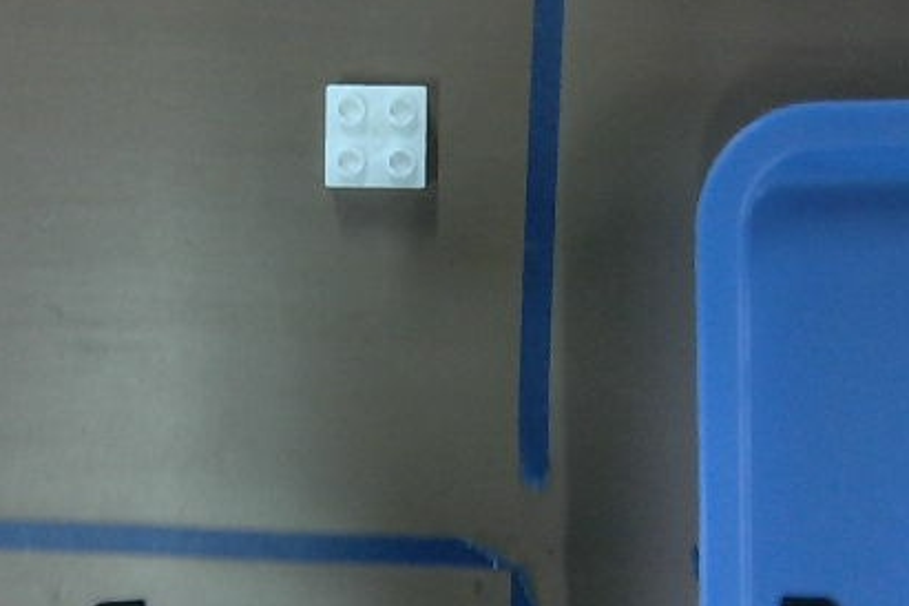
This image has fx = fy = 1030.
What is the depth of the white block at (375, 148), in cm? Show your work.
True size ≈ 3.2 cm
Edge pixels: (375, 85), (375, 186)
Apparent size = 186 − 85 = 101 px
Depth = focal length × true size ÷ apparent size = 1030 × 3.2 ÷ 101 = 32.6 cm
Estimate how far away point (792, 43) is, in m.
0.340
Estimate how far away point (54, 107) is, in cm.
34.5
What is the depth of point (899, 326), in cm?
34.5
